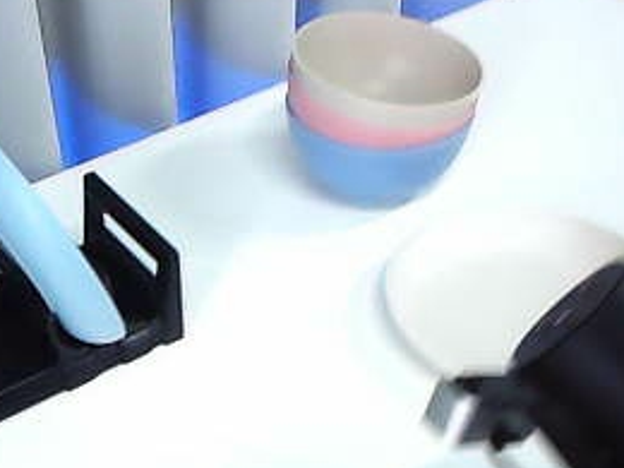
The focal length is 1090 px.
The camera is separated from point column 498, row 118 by 102 cm.
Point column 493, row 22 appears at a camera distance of 117 cm.
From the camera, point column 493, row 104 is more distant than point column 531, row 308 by 24 cm.
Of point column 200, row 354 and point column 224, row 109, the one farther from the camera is point column 224, row 109.
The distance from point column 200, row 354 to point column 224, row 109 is 33 cm.
